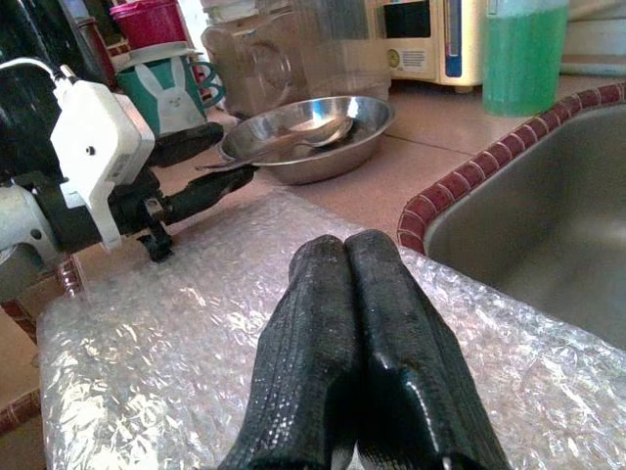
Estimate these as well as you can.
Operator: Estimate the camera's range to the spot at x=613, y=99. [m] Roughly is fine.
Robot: Depth: 0.36m.
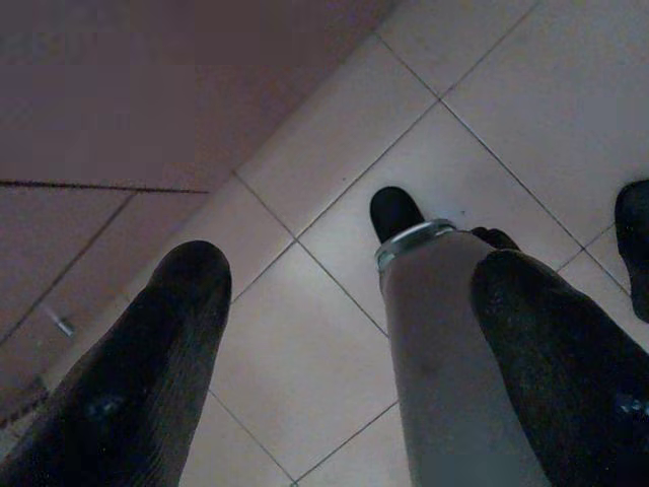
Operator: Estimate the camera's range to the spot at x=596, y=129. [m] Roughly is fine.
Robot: Depth: 0.55m.
